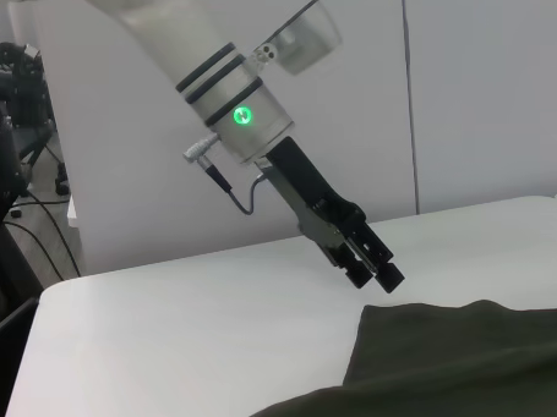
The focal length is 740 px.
which one is more distant point (425, 368) or point (108, 311) -> point (108, 311)
Tell me if point (340, 253) is beyond 1 m from the camera. -> no
How far is point (344, 140) from me, looking through this camera? -> 0.861 m
Any idea how far point (49, 335) is from point (125, 283)? -> 0.113 m
Looking at this photo, is point (125, 283) or point (55, 409) farther from where the picture was taken? -> point (125, 283)
